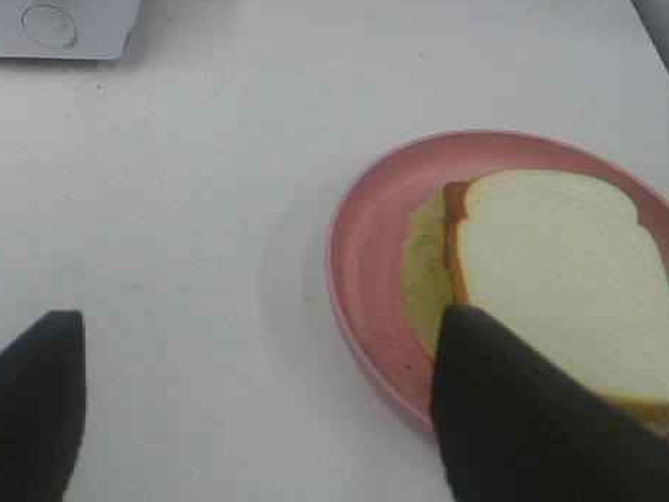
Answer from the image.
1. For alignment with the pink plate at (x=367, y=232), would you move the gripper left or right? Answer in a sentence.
To bring the tool in line with the pink plate, nudge it right.
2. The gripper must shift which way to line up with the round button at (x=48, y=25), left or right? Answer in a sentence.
In this image, the round button at (x=48, y=25) sits on the gripper's left.
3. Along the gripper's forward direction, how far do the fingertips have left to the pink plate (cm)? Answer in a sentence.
The pink plate lies ahead of the gripper tips, along the gripper axis, by 28.1 centimetres.
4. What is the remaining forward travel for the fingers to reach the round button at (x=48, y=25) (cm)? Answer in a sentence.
Projected onto the approach axis, the distance from the fingertips to the round button at (x=48, y=25) comes to 40.5 centimetres.
